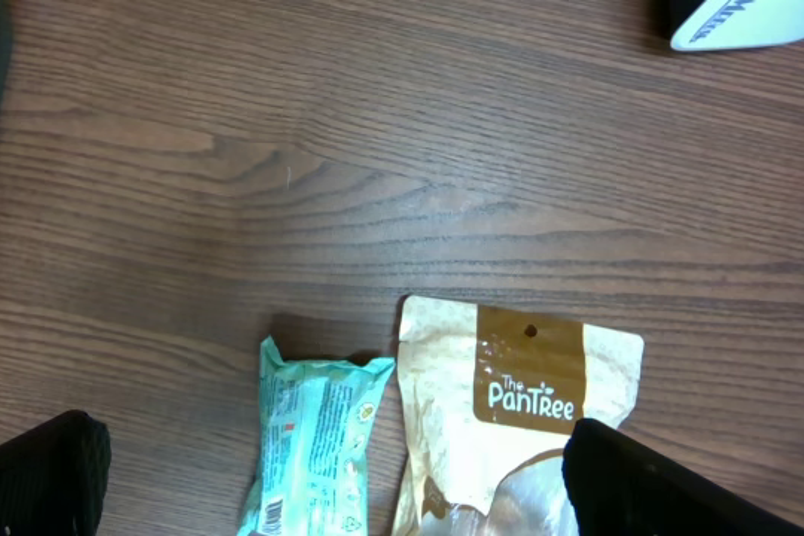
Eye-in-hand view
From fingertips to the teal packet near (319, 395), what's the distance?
About 17.5 cm straight-line.

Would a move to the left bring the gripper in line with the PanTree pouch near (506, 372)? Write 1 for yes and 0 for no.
0

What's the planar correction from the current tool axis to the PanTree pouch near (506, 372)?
You'd move 10.0 cm to the right and 10.1 cm down.

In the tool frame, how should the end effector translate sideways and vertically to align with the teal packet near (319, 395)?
The alignment correction needed for the teal packet near (319, 395) in the gripper's own frame is 0.7 cm to the left and 10.8 cm down.

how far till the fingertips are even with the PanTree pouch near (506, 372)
Approx. 15.0 cm.

